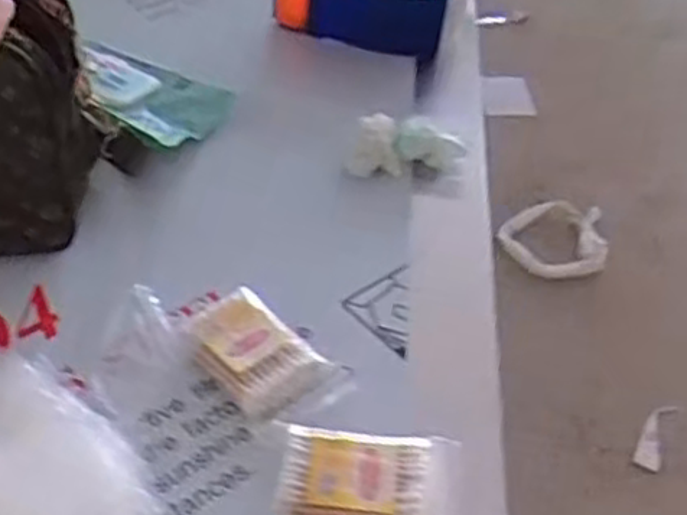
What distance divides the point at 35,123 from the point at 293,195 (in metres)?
0.227

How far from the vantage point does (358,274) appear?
72.5 centimetres

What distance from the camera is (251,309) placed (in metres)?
0.560

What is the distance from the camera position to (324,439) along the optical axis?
492mm

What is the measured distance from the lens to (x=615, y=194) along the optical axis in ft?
4.440

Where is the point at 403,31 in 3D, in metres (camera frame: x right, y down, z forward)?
(0.052, -0.200, 0.840)

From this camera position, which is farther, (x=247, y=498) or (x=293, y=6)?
(x=293, y=6)

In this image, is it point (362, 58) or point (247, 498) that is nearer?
point (247, 498)

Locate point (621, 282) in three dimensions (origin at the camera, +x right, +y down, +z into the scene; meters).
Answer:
(0.352, 0.030, 1.281)

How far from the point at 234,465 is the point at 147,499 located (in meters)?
0.053

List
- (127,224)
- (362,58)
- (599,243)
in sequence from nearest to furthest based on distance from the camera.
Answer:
(127,224) → (362,58) → (599,243)

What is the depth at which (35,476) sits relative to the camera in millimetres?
464

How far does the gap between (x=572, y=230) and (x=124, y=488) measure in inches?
40.79

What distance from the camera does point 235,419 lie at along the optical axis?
1.707 feet

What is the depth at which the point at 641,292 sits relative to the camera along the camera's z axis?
1288mm

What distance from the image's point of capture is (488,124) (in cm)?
143.2

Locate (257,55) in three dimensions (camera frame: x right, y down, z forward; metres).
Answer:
(-0.079, -0.186, 0.858)

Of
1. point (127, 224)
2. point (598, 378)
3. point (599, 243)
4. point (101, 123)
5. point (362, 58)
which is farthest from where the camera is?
point (599, 243)

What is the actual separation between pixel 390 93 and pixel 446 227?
0.178 meters

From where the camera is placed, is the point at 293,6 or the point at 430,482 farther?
the point at 293,6

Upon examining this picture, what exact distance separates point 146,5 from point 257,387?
46.9 centimetres

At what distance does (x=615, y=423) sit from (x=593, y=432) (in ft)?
0.110

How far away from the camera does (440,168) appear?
2.282 ft
